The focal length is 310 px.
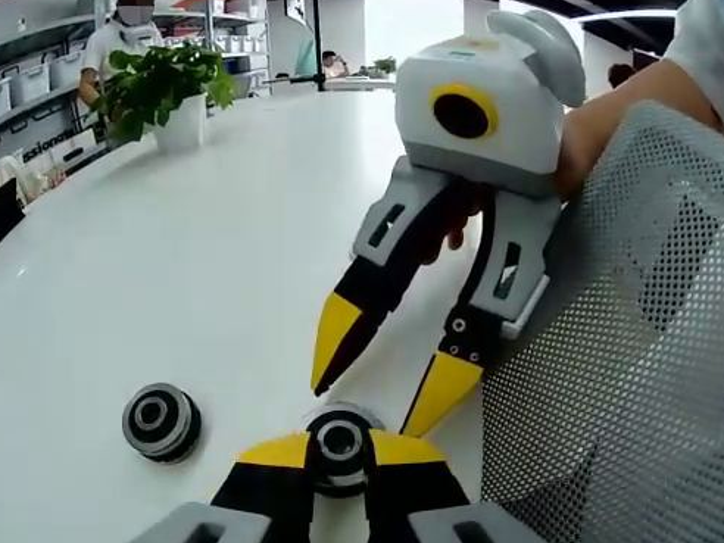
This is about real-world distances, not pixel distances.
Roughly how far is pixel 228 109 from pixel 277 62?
447.4 centimetres

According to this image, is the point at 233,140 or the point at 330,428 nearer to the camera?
the point at 330,428

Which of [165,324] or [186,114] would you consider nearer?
[165,324]

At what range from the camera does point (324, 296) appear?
0.217m

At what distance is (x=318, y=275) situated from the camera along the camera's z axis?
23.5 centimetres

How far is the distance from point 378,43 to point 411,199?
218.72 inches

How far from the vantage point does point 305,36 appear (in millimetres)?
4151

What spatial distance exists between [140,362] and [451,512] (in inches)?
7.91

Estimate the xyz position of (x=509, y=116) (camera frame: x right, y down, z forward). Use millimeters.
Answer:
(50, -53, 88)

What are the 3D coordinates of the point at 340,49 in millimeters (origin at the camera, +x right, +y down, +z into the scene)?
(-328, -3819, 4327)

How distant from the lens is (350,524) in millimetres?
101

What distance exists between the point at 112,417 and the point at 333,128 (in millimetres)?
682

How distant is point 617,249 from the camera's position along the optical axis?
0.126 meters

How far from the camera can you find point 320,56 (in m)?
1.614

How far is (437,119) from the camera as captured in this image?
0.106 meters

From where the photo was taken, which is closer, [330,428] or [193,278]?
[330,428]

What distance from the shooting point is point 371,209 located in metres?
0.152
